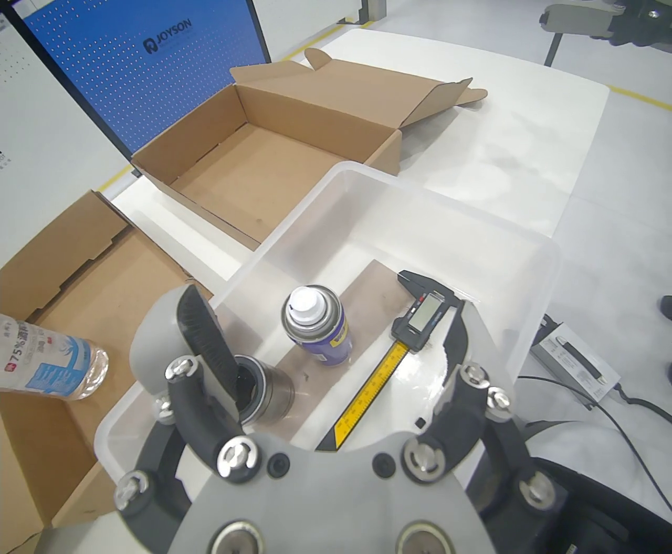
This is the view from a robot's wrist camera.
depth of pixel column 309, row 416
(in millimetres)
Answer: About 230mm
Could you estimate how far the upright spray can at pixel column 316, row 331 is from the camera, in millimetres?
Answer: About 166mm
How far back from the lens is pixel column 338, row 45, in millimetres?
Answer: About 571mm
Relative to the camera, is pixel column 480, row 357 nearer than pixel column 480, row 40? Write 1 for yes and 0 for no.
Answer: 1
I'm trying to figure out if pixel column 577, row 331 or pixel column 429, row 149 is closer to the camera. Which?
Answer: Pixel column 429, row 149
